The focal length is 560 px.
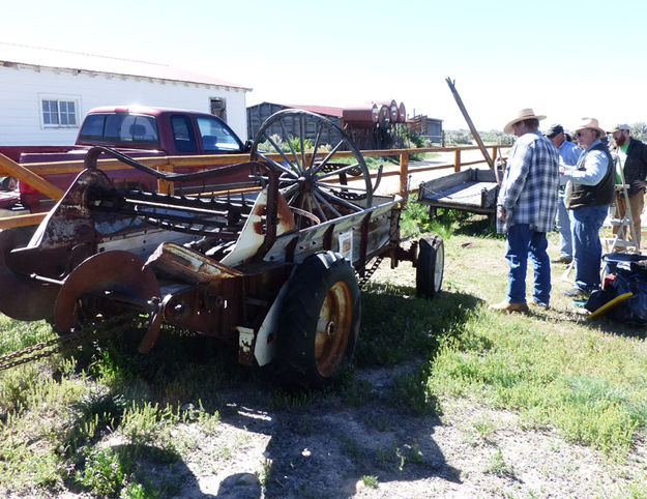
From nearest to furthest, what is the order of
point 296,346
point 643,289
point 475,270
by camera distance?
1. point 296,346
2. point 643,289
3. point 475,270

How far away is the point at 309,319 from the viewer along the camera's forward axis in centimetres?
319

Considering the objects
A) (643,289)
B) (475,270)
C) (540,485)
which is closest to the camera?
(540,485)

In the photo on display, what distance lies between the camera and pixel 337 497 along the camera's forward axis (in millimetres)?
2555

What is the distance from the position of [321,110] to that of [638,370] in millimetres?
31710

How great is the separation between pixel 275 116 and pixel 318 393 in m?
2.26

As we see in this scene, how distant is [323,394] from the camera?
349 cm

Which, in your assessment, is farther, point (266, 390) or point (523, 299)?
point (523, 299)

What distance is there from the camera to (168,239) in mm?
4262

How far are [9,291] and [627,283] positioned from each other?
477cm

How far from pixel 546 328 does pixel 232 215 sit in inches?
118

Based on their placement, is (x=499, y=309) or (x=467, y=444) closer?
(x=467, y=444)

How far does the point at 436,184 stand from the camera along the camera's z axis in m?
10.2

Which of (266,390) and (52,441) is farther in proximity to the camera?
(266,390)

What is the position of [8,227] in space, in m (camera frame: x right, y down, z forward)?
(-2.46, -0.17, 4.41)

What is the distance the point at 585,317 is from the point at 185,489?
4.11 metres

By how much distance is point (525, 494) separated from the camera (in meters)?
2.62

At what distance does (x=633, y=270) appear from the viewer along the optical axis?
197 inches

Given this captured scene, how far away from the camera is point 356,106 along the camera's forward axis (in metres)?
32.8

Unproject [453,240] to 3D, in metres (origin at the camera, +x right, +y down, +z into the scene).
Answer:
(2.13, -0.14, 9.21)

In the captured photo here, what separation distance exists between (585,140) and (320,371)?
3.91 metres

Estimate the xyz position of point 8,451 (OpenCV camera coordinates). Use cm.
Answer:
(-150, 96, 269)

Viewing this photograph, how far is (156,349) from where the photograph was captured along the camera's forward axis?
3.93 metres
